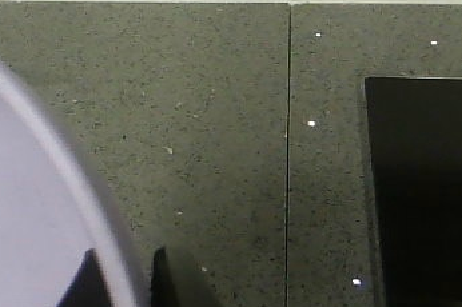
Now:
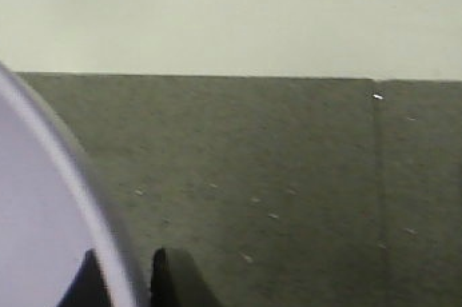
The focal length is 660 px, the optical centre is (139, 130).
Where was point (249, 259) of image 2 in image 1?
[174, 151]
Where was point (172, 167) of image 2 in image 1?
[109, 79]
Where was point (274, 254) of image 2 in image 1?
[196, 146]
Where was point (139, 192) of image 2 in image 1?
[78, 101]
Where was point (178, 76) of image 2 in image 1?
[116, 3]
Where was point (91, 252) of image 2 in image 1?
on the gripper
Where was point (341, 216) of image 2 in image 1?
[254, 115]
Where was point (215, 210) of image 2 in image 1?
[146, 113]
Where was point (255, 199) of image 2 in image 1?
[181, 104]
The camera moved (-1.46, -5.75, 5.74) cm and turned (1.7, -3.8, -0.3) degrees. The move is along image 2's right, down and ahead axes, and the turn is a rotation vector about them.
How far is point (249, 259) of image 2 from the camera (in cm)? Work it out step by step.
In image 1: (174, 151)
Lens distortion: small
With the camera's turn undone = (174, 151) rotated by (-1.7, 3.8, 0.3) degrees = (218, 171)
Shift in y = 171 - 259 = -88 px
Pixels from centre = 171 - 130 = 41 px
Depth = (focal length * move down - pixels from centre * move ahead) / shift = (660 * (-5.75) - 41 * 5.74) / (-88) = (-3795 - 235.34) / (-88) = -4030.34 / (-88) = 45.8 cm
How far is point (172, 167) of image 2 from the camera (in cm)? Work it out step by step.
In image 1: (109, 79)
Lens distortion: small
With the camera's turn undone = (109, 79) rotated by (-1.7, 3.8, 0.3) degrees = (153, 99)
Shift in y = 99 - 167 = -68 px
Pixels from centre = 99 - 130 = -31 px
Depth = (focal length * move down - pixels from centre * move ahead) / shift = (660 * (-5.75) - (-31) * 5.74) / (-68) = (-3795 - (-177.94)) / (-68) = -3617.06 / (-68) = 53.2 cm
